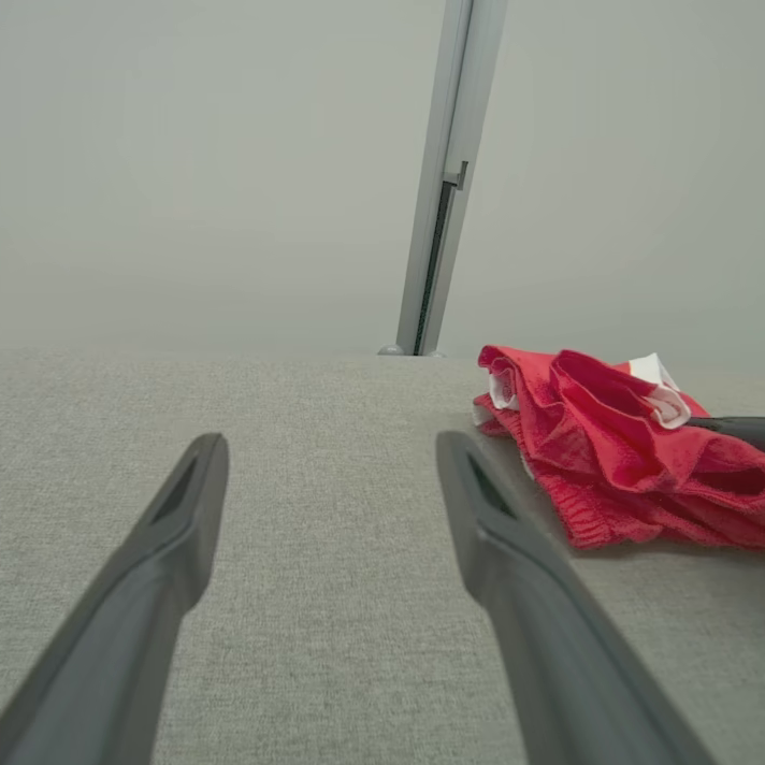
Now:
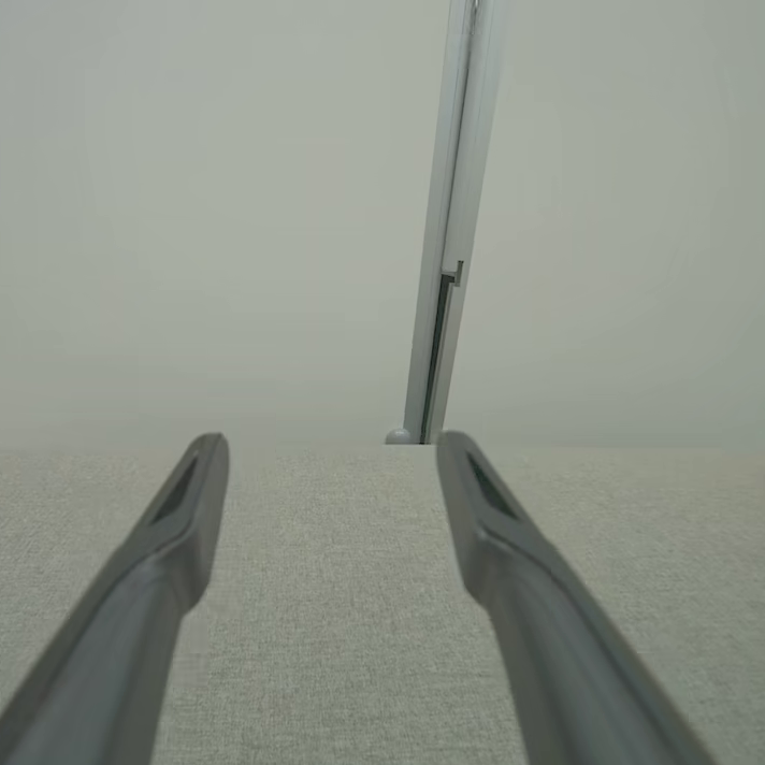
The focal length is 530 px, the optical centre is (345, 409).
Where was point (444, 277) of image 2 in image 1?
[445, 184]
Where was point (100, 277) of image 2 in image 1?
[72, 169]
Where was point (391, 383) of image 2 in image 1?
[385, 295]
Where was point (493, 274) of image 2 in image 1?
[499, 178]
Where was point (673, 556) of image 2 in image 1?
hidden
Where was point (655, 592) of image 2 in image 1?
hidden
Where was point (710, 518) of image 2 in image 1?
hidden
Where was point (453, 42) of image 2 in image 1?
out of view
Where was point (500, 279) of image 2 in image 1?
[506, 184]
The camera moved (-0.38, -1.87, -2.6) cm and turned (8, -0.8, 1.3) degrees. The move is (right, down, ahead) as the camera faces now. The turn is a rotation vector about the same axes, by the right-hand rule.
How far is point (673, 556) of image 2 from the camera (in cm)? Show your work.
In image 1: hidden, so can't triangulate
Depth by eye ~ 35.0 cm
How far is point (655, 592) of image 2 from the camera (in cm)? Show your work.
In image 1: hidden, so can't triangulate
Depth by eye ~ 31.4 cm
